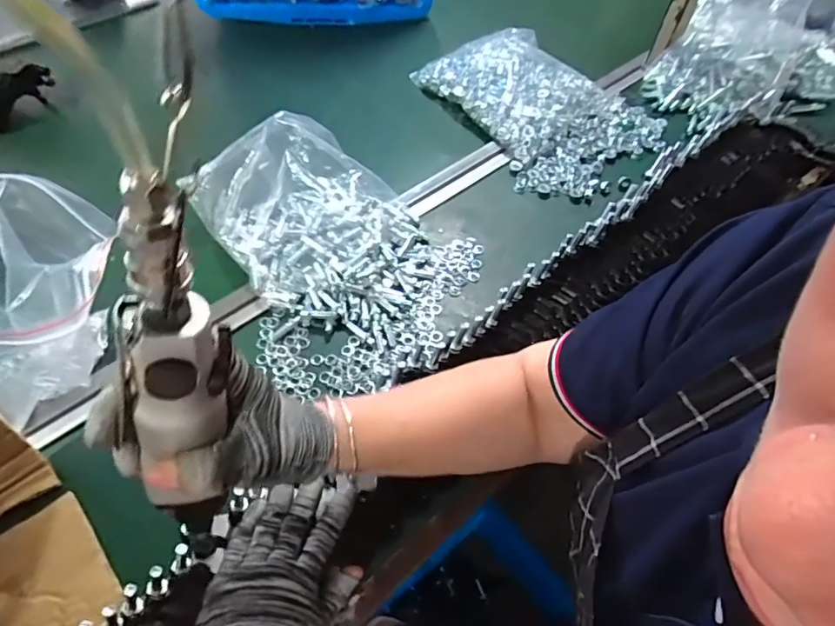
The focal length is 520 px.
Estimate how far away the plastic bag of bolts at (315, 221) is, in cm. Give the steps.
Edge pixels: (238, 138), (343, 286)
Actual size ≈ 19.9 cm
Apparent size = sqrt((343 - 238)^2 + (286 - 138)^2) = 181 px
Depth = focal length * actual size / apparent size = 520 * 19.9 / 181 = 57.2 cm
